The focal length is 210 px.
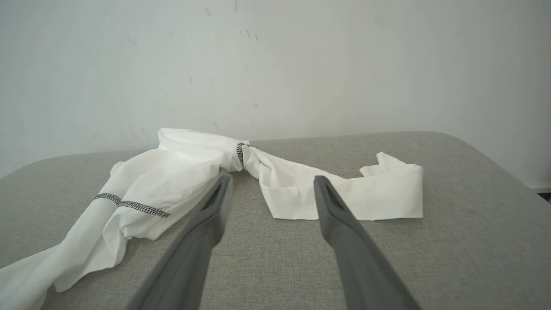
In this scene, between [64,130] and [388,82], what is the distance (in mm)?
941

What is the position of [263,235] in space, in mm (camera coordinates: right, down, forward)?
(-12, 92, 239)

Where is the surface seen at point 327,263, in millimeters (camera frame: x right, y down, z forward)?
(53, 108, 208)

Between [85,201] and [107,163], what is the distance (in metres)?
0.148

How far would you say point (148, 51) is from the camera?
498 mm

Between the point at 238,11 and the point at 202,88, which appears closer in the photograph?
the point at 238,11

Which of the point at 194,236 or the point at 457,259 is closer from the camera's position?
the point at 194,236

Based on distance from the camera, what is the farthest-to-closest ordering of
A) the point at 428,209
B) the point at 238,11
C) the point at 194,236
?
the point at 238,11, the point at 428,209, the point at 194,236

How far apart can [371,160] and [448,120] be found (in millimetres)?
357

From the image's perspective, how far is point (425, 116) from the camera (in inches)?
21.08

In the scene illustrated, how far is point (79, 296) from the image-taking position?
0.668 feet

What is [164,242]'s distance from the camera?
0.245m

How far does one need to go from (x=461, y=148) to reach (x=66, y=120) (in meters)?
1.007

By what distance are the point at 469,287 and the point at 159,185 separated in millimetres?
336

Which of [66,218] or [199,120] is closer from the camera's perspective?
[66,218]

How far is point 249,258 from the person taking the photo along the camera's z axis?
21.9cm

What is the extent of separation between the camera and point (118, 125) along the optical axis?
61.6 centimetres

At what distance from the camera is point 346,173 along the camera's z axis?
326mm

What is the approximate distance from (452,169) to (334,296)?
28.0cm

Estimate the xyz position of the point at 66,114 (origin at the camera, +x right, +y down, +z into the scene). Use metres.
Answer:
(-0.616, -0.120, 0.607)

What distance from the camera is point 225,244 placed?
23.5 centimetres

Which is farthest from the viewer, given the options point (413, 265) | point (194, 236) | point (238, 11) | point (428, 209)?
point (238, 11)

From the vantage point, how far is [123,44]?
493 millimetres
